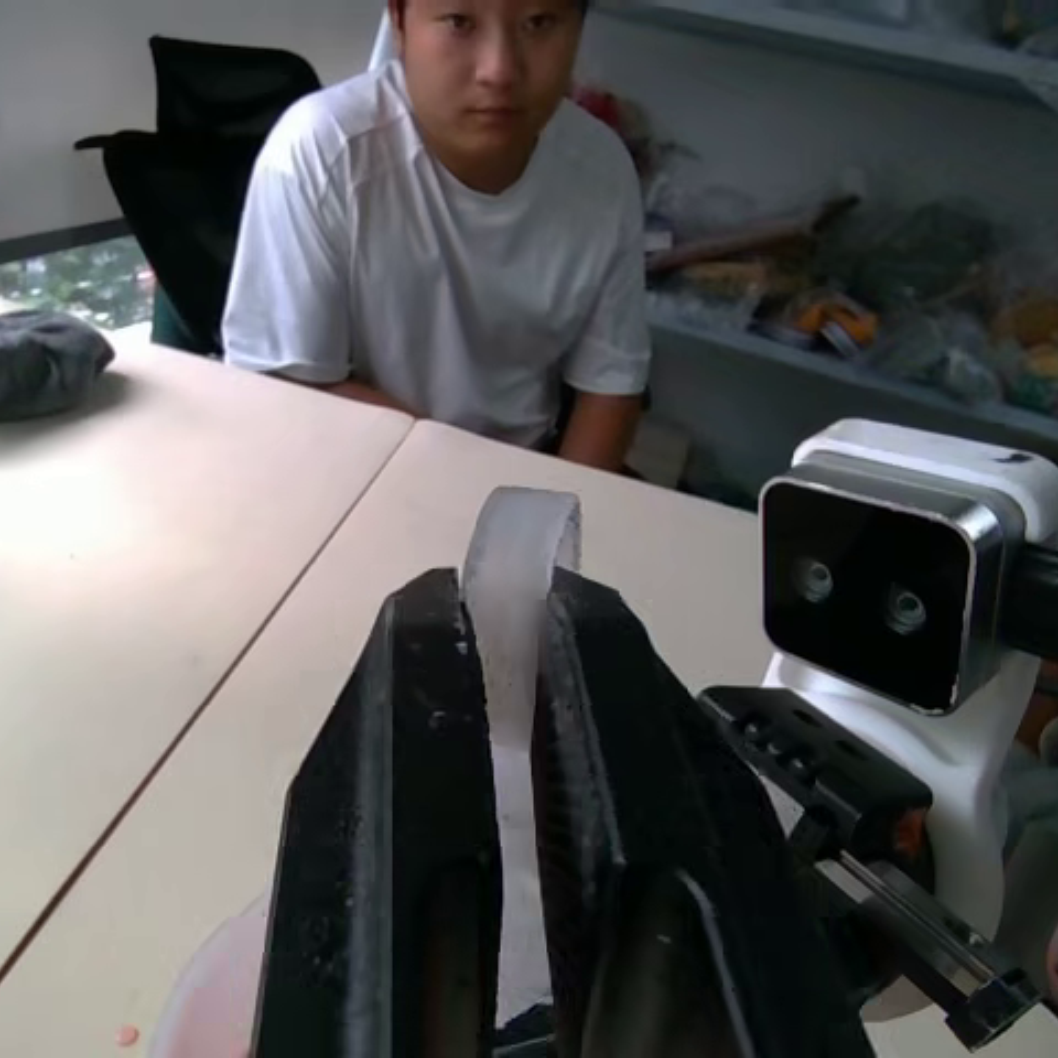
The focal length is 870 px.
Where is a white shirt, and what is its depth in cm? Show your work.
Location: (402, 281)
Edge pixels: (248, 205), (641, 295)
Apparent size = sqrt((641 - 248)^2 + (295 - 205)^2) = 403 px
True size ≈ 45.4 cm
Distance from the camera = focal length * true size / apparent size = 870 * 45.4 / 403 = 98.0 cm
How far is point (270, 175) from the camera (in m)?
0.858
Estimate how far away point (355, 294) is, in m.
0.906
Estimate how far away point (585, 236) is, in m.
0.940
